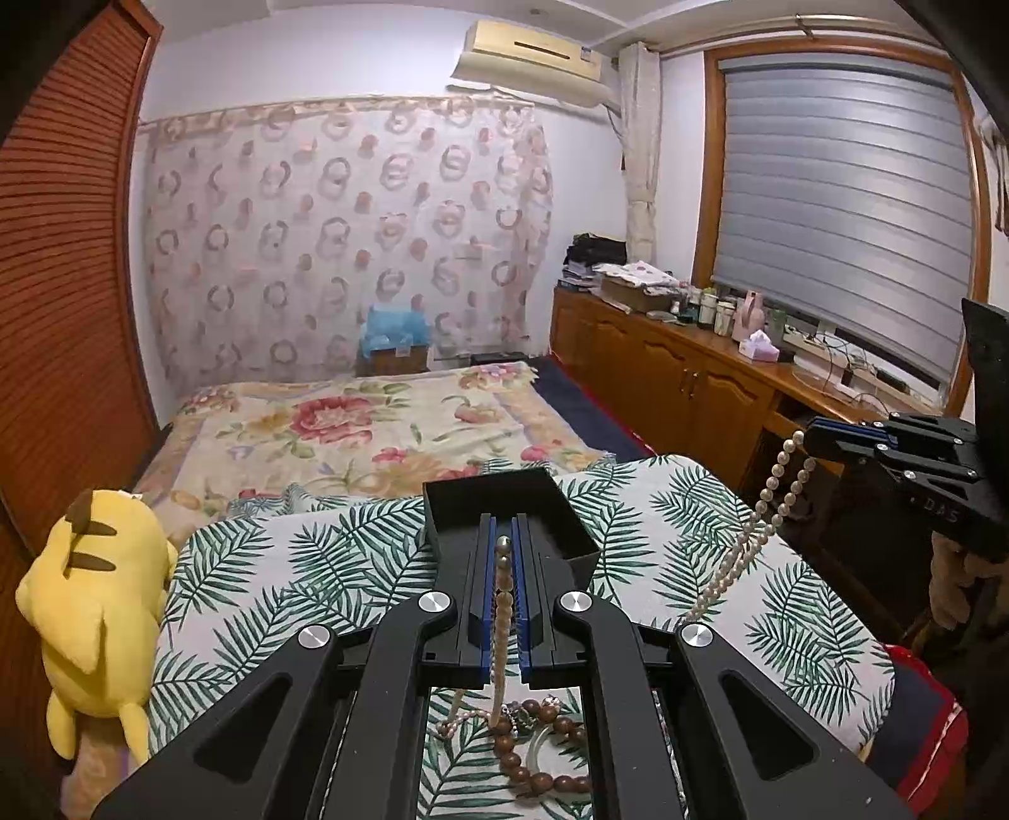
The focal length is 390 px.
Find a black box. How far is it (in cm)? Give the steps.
Pixel: (457, 502)
Edge pixels: (423, 495), (590, 535)
Size in pixels = √((590 − 423)² + (535 − 495)²) = 172 px
Physical size ≈ 16.2 cm
Distance = focal length × physical size ÷ size in pixels = 390 × 16.2 ÷ 172 = 36.7 cm
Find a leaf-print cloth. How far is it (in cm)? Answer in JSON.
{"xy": [250, 582], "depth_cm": 29.2}
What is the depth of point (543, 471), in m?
0.399
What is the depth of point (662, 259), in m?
1.964
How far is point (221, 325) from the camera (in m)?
1.596
